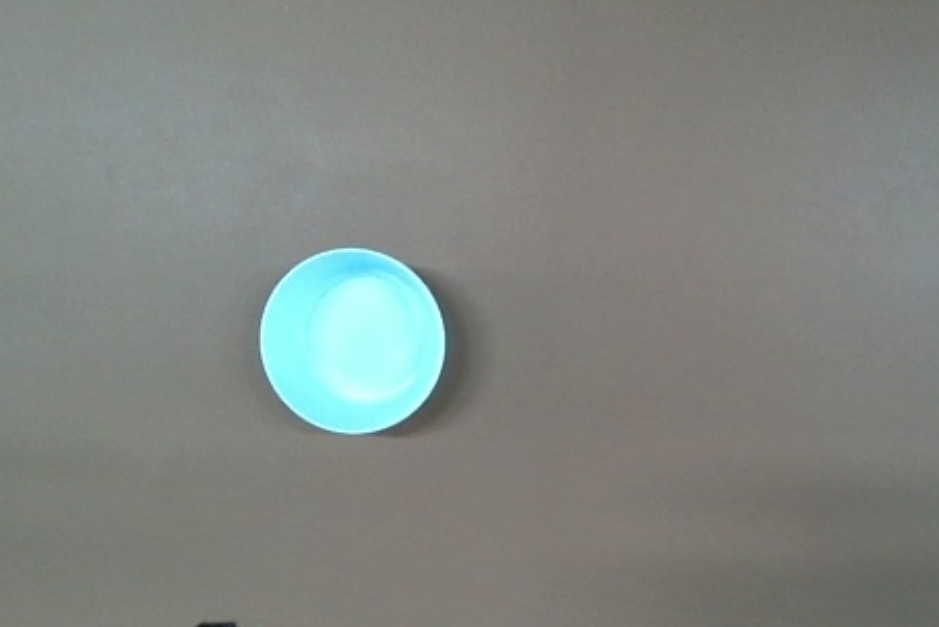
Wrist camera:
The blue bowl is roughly 120 mm across.
